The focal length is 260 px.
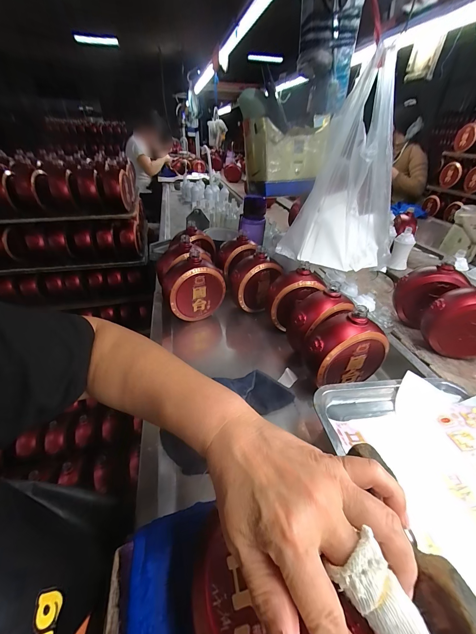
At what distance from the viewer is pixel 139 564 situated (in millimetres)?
219

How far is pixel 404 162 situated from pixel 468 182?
0.490m

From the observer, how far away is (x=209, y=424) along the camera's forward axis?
0.204 m

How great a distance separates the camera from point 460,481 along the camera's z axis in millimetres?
304

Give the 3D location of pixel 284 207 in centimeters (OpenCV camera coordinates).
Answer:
(27.9, -65.9, 158.9)

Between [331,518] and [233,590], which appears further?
[233,590]

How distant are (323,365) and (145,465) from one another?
30.9 cm

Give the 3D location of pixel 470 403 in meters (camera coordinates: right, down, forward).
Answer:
(0.339, 0.127, 0.387)

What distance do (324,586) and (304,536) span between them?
0.91 inches

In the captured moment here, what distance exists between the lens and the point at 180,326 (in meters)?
0.612

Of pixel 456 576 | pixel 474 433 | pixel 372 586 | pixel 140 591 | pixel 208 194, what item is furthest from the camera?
pixel 208 194

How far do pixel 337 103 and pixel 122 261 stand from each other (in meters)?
0.850

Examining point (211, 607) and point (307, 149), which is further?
point (307, 149)

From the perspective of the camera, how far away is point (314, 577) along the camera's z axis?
13.6cm

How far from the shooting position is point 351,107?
0.418m

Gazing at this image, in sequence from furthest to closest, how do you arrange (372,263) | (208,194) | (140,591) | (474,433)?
1. (208,194)
2. (372,263)
3. (474,433)
4. (140,591)

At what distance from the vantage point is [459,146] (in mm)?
1589

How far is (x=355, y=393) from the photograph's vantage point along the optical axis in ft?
1.256

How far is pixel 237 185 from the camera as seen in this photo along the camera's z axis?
85.16 inches

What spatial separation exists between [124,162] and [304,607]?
52.03 inches

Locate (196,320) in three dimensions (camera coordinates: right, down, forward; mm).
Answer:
(-96, 8, 611)

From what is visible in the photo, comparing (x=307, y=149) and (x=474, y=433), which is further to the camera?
(x=307, y=149)
